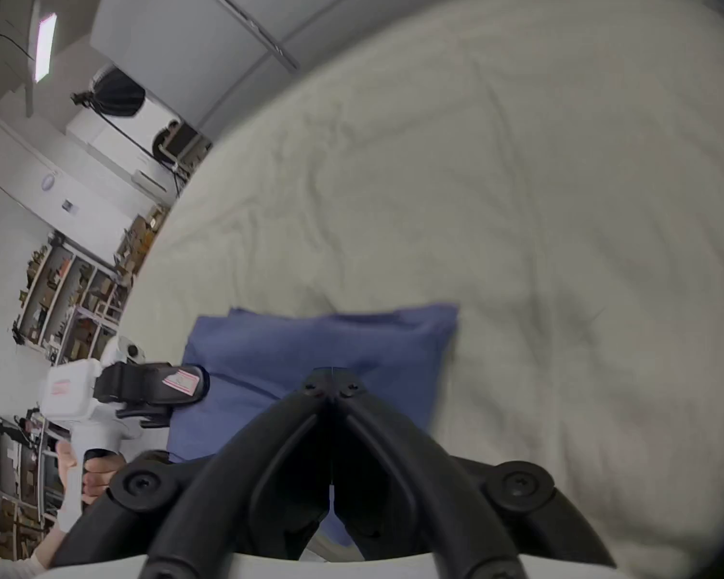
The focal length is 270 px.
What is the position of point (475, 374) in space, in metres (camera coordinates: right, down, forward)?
(0.064, 0.049, 0.145)

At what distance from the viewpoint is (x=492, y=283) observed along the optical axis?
0.159 metres

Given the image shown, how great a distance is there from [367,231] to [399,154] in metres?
0.093

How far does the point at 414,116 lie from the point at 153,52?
1.961 m

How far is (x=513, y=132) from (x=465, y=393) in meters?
0.204

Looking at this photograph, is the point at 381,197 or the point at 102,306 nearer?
the point at 381,197

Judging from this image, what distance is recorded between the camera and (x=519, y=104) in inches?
7.43

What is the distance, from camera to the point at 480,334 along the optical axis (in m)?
0.152

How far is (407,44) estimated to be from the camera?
0.376m

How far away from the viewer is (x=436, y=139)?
232 mm

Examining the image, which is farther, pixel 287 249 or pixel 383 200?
pixel 287 249

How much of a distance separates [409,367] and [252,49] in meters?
1.688

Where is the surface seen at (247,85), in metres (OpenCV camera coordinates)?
(-0.662, -1.211, 1.225)

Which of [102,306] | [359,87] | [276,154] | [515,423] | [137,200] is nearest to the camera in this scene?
[515,423]

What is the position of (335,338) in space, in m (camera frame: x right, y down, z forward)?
(-0.019, 0.035, 0.192)

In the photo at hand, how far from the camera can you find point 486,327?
15.1 centimetres

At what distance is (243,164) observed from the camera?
56.4 centimetres

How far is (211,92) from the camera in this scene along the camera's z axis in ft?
4.136

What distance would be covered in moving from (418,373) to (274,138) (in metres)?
0.563

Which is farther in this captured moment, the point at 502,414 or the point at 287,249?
the point at 287,249

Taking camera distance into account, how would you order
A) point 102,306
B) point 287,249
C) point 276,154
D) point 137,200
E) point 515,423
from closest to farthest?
point 515,423, point 287,249, point 276,154, point 102,306, point 137,200

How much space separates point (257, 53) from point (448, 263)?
163.1 cm

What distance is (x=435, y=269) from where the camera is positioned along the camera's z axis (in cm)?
18.5
